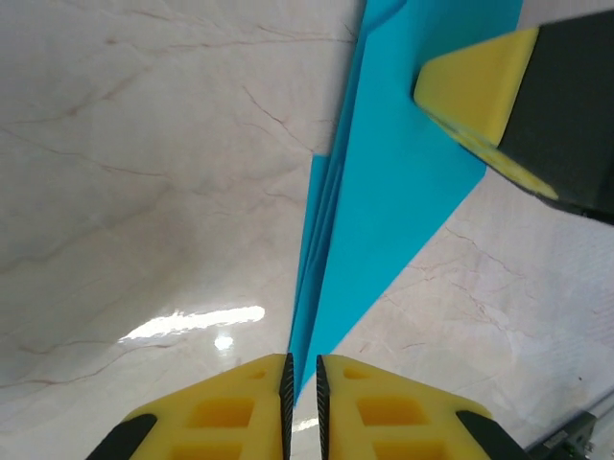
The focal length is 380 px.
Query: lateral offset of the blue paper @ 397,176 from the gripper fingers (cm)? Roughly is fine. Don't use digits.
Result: right four centimetres
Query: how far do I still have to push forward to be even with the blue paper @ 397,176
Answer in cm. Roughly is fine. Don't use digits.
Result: eight centimetres
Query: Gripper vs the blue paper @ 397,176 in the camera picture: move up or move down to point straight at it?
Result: up
